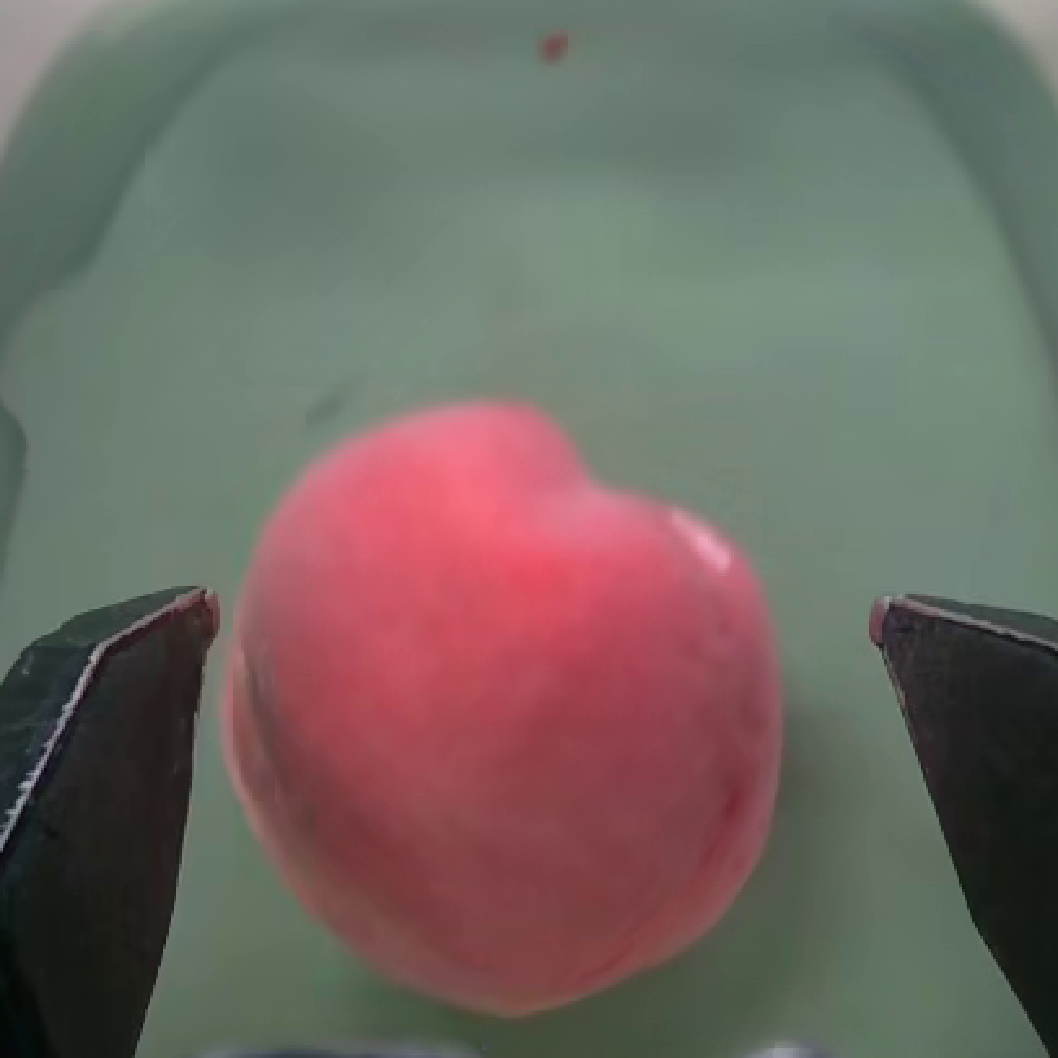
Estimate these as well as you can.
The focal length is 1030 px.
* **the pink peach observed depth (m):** 0.094
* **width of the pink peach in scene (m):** 0.063
